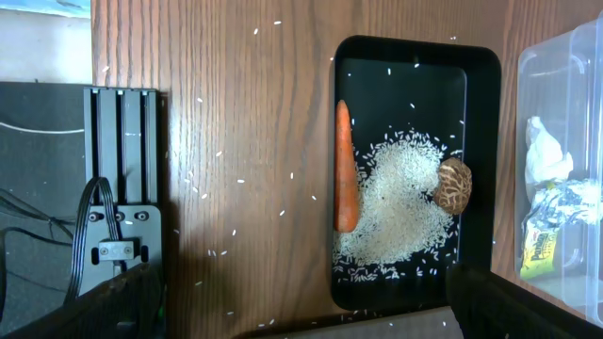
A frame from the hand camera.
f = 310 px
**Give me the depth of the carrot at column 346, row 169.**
309 mm

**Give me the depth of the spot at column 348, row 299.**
342 mm

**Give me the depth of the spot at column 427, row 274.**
365 mm

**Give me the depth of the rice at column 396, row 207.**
343 mm

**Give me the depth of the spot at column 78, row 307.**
65 mm

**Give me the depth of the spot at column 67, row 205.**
295 mm

